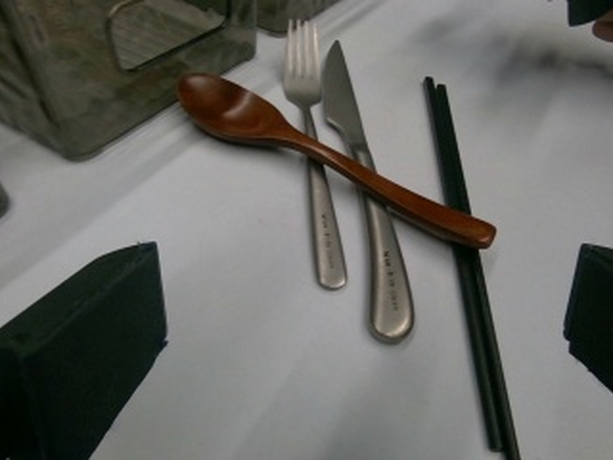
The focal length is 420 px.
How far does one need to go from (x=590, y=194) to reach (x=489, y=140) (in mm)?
66

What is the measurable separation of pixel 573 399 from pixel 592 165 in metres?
0.163

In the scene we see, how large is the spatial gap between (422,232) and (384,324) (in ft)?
0.196

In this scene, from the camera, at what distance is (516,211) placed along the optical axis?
0.216 m

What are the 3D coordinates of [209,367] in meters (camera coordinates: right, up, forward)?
(-0.034, -0.048, 0.148)

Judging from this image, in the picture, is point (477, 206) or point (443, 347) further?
point (477, 206)

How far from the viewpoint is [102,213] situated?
0.188 meters

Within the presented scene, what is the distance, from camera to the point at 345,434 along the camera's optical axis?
13.7 centimetres

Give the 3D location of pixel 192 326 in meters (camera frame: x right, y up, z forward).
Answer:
(-0.042, -0.036, 0.157)

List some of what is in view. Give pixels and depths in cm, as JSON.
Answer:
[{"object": "desk", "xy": [238, 382], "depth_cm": 14.5}, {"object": "chopsticks", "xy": [472, 278], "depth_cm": 17.9}, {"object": "fork", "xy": [320, 192], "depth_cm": 20.4}, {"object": "spoon", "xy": [324, 152], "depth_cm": 20.7}]

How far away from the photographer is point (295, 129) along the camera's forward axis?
0.219 m

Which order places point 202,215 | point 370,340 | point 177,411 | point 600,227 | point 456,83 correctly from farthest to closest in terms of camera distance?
point 456,83
point 600,227
point 202,215
point 370,340
point 177,411

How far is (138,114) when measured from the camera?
0.221 m

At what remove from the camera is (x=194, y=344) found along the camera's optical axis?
15.3cm

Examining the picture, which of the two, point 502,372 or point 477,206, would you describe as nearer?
point 502,372

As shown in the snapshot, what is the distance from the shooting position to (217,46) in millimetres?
249

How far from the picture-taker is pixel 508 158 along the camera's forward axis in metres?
0.246

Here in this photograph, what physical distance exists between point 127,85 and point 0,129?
71mm
